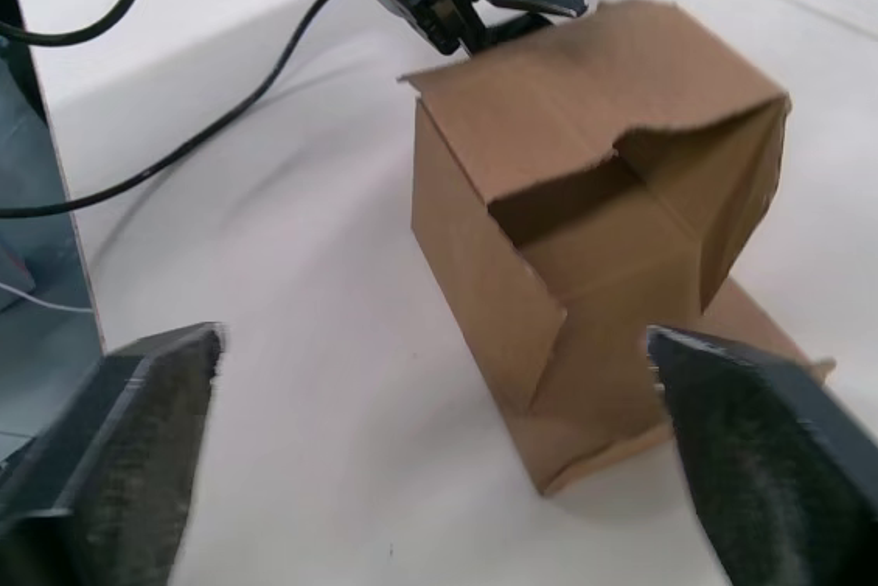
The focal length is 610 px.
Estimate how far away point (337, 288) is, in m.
0.245
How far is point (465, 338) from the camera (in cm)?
21.6
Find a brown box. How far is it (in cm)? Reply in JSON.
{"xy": [600, 156], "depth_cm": 16.4}
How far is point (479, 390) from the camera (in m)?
0.205
